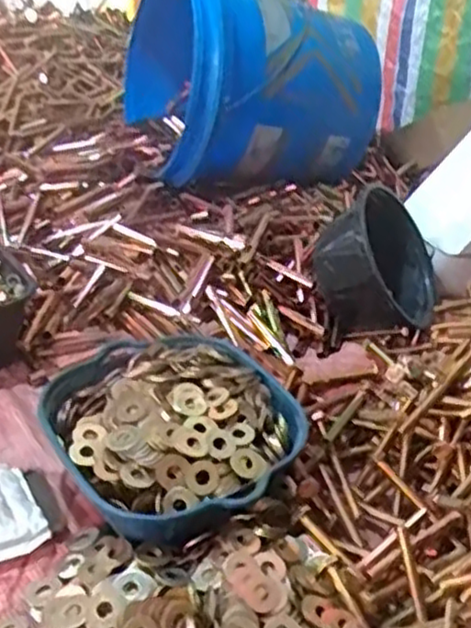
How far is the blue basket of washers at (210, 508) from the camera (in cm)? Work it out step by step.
Endpoints: (83, 495), (273, 375)
Actual size ≈ 18.2 cm
Size in pixels = √((273 − 83)² + (495 − 375)²) = 225 px
Focal length ≈ 730 px
Distance = focal length × actual size ÷ size in pixels = 730 × 18.2 ÷ 225 = 59.0 cm
